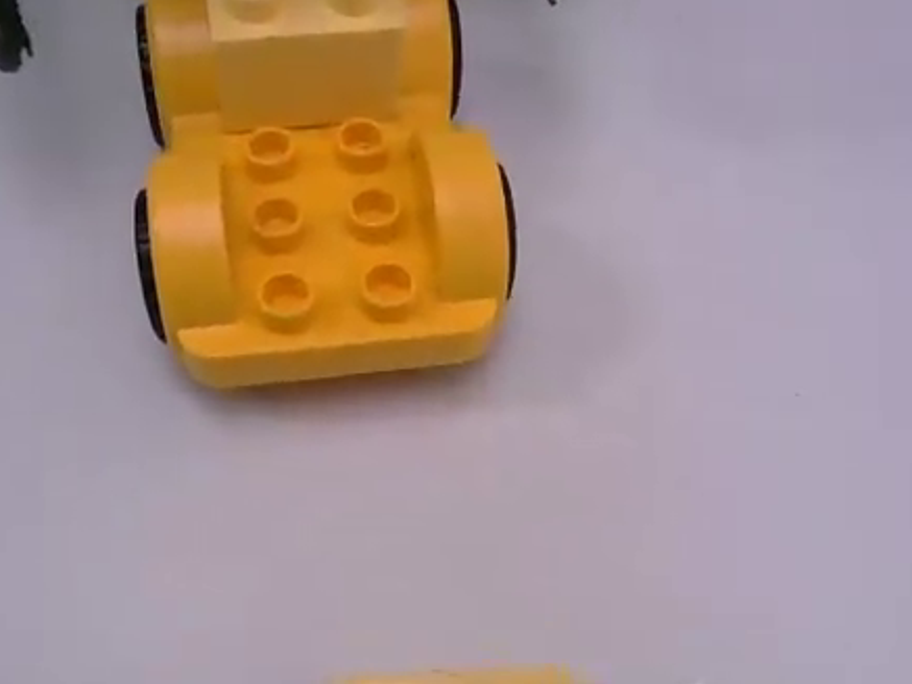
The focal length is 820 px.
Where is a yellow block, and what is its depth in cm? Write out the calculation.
Pixel: (324, 251)
Edges: (155, 266), (508, 229)
Span in the image = √((508 − 155)² + (266 − 229)²) = 355 px
Real span ≈ 5.5 cm
Distance = focal length × real span ÷ span in the image = 820 × 5.5 ÷ 355 = 12.7 cm
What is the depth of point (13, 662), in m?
0.126
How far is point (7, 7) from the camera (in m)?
0.131
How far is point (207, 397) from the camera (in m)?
0.147
